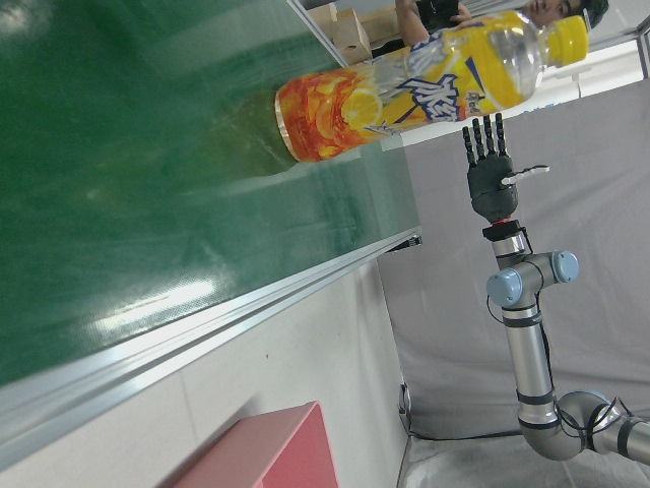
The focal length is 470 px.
For this image, is the camera closer to point (66,377) or not, when compared with point (568,389)?
Answer:
Yes
In this picture, how far from the camera is point (250,370)? No need to be exact. Answer in a sentence.
Answer:
I'd estimate 0.65 metres.
Give the depth of point (482,163) relative to the camera. No need to be exact. Tell me briefly.
Answer:
Somewhere near 1.13 metres.
Please verify whether the lens is less than 0.2 metres from point (287,96).
Answer:
No
Compared to point (288,186), how much farther from the lens is point (294,419)? No need to be exact. Answer in a sentence.
Answer:
Point (294,419) sits 0.19 metres further back.
